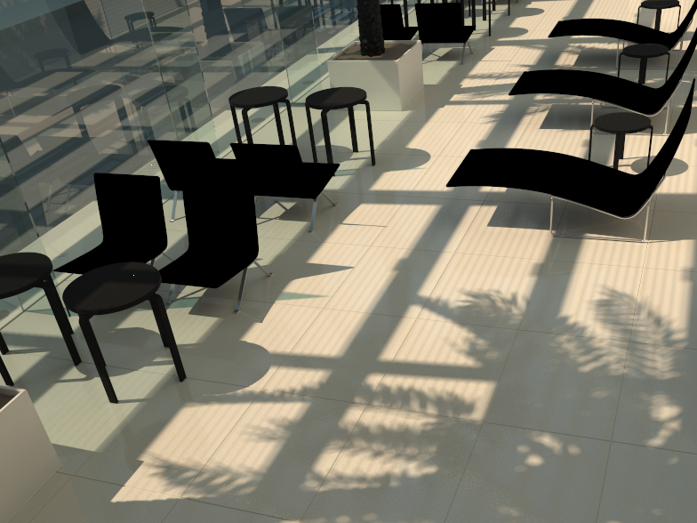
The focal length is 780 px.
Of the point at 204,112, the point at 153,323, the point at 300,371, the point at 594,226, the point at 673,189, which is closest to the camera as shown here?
the point at 300,371

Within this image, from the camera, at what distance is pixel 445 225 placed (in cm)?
763

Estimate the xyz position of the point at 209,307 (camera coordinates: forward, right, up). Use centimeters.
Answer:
(675, -119, -40)

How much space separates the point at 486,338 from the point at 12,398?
3285 mm

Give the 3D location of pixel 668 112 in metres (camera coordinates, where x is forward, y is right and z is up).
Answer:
(8.89, 3.57, 1.64)

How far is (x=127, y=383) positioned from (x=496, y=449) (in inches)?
112

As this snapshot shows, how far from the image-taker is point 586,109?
33.0ft

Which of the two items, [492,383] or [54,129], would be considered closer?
[492,383]

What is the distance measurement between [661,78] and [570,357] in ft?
22.0

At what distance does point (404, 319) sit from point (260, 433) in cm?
163

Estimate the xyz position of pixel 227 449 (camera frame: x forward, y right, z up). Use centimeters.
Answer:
(505, -81, -124)

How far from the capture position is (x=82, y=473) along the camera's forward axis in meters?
5.01

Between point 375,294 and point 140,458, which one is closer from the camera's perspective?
point 140,458

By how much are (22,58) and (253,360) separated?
333cm

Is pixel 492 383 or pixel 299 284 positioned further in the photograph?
pixel 299 284

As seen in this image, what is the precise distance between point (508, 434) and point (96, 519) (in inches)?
103

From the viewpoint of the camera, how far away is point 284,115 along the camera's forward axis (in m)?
11.2

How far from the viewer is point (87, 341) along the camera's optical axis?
214 inches

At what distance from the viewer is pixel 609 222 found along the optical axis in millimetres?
7283

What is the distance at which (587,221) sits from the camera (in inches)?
289

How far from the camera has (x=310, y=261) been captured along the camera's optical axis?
7.28m

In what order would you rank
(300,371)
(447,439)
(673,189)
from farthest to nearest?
(673,189)
(300,371)
(447,439)

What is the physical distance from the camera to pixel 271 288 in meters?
6.92
